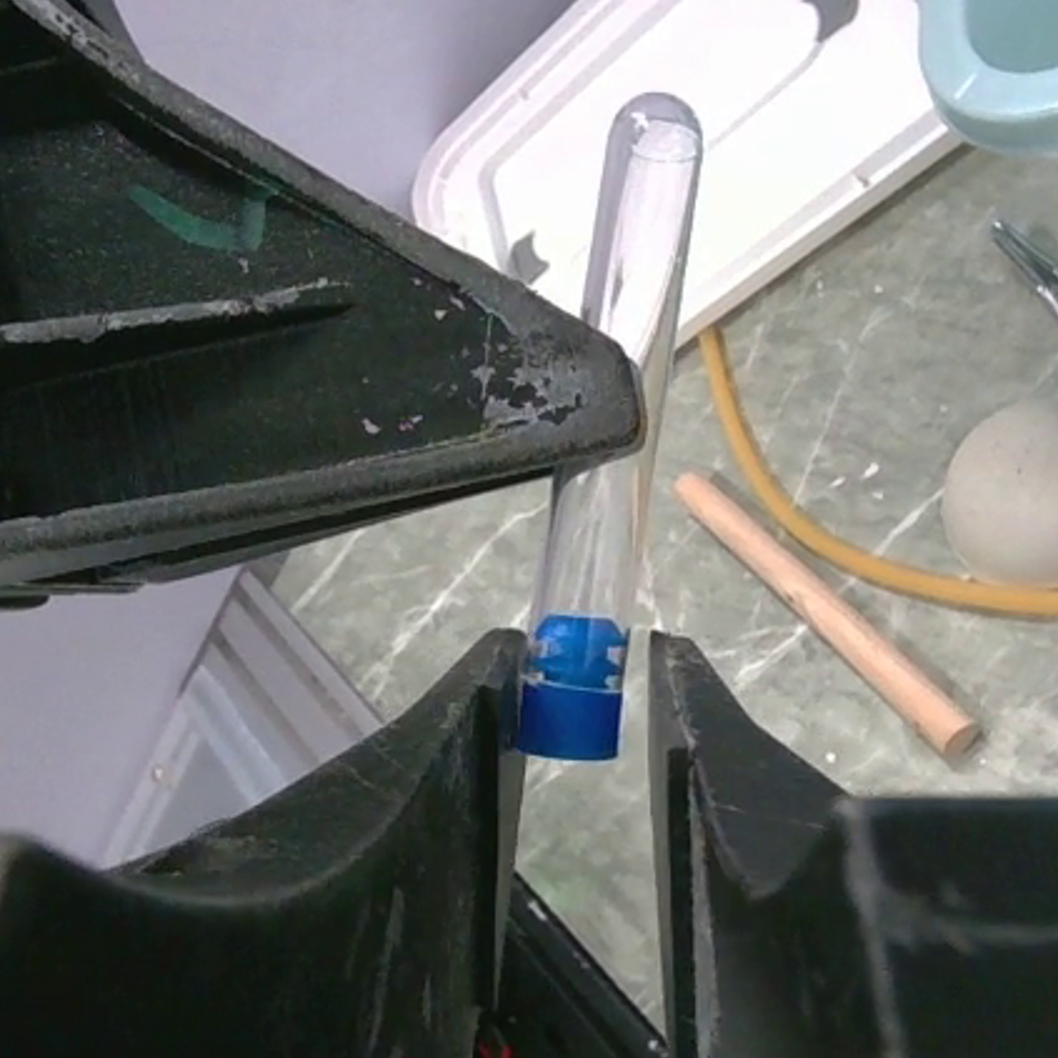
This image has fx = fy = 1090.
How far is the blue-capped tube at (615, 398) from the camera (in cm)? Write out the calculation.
Physical size ≈ 8.3 cm
Edge pixels: (563, 759), (659, 95)
Apparent size = √((659 - 563)² + (759 - 95)²) = 671 px
Distance = focal length × physical size / apparent size = 1090 × 8.3 / 671 = 13.5 cm
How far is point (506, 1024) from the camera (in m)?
0.41
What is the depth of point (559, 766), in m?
0.45
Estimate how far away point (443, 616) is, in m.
0.52
